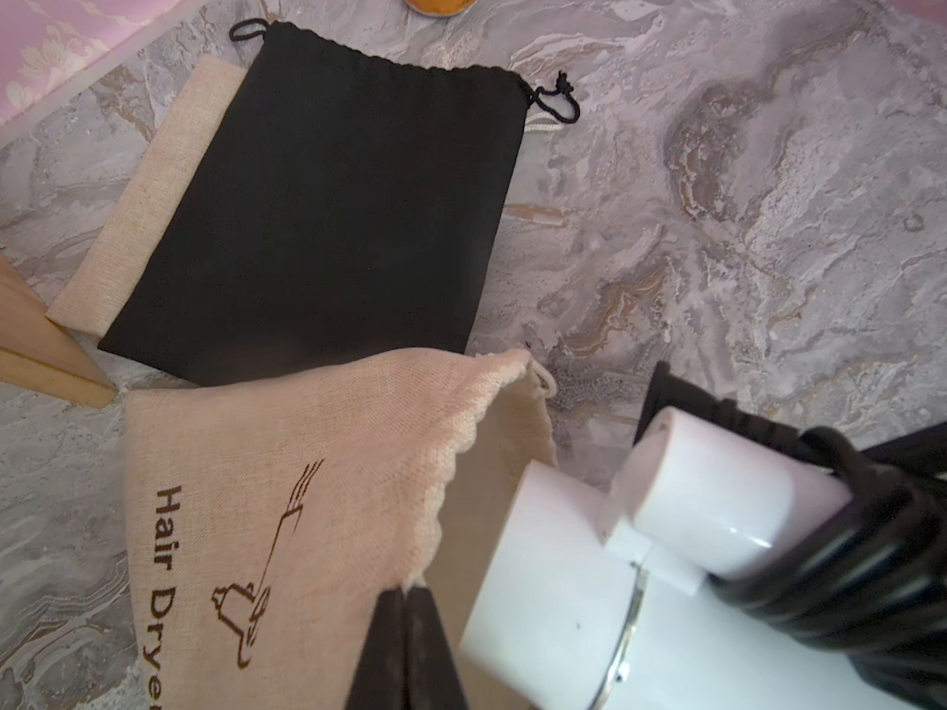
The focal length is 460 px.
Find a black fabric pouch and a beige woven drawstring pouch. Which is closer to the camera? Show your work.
Black fabric pouch: at (322, 253), depth: about 28.4 cm
Beige woven drawstring pouch: at (290, 502), depth: about 17.1 cm
Depths: 17.1 < 28.4
Answer: beige woven drawstring pouch
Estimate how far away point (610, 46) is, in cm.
34.6
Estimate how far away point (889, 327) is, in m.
0.279
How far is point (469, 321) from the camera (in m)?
0.257
